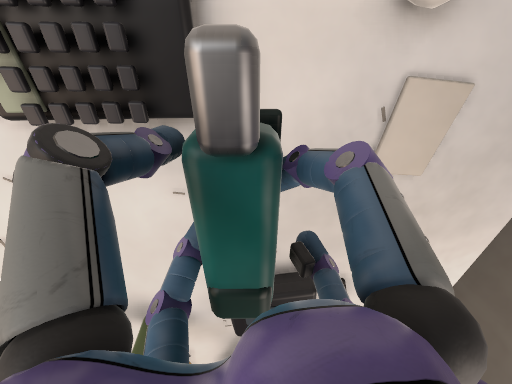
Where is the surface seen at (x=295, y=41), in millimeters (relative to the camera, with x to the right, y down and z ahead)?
(42, -161, 226)

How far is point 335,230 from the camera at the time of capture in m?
0.387

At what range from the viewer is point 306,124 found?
0.905ft

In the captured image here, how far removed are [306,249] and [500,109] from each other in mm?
342

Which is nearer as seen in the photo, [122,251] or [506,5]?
[506,5]

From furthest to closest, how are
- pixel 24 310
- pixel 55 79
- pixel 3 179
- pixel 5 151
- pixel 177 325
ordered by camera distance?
1. pixel 3 179
2. pixel 5 151
3. pixel 55 79
4. pixel 177 325
5. pixel 24 310

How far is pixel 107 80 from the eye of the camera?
0.667 feet

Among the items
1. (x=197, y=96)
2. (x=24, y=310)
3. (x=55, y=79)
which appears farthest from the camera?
(x=55, y=79)

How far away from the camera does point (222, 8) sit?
207mm

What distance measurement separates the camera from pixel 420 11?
22.0 cm

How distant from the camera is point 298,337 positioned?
0.090 ft

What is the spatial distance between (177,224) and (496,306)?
2392mm

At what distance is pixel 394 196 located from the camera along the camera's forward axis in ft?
0.222

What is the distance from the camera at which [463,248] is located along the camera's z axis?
0.444 metres

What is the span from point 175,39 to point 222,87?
0.597ft

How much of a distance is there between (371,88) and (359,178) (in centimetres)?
23.9

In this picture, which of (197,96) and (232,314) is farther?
(232,314)

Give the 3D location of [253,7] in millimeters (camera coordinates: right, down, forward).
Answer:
(-2, -182, 208)

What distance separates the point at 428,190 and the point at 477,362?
39.7 cm

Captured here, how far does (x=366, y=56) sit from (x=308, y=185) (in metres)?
0.211

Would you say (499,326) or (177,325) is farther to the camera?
(499,326)

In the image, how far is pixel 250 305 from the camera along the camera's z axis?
0.477 feet

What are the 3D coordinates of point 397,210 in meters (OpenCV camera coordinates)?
(0.043, 0.006, 0.063)
